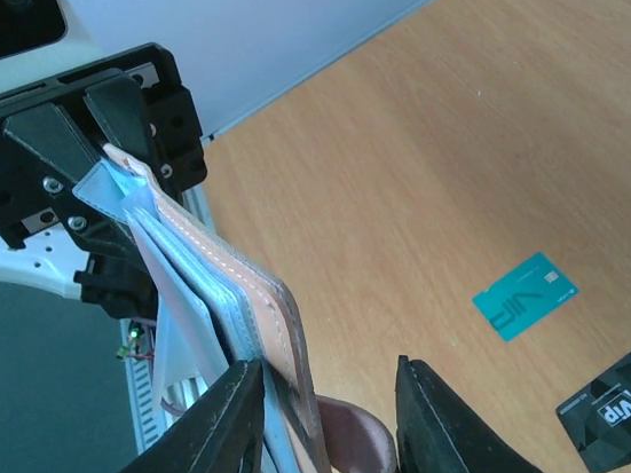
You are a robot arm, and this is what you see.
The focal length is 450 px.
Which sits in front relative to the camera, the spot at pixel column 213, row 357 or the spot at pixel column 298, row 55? the spot at pixel column 213, row 357
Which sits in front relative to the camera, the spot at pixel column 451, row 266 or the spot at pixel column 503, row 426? the spot at pixel column 503, row 426
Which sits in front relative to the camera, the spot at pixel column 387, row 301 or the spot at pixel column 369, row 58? the spot at pixel column 387, row 301
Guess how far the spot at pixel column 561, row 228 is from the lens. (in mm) 448 mm
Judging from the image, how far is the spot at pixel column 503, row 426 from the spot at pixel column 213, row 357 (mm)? 364 mm
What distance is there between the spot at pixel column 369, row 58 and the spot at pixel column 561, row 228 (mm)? 373 mm
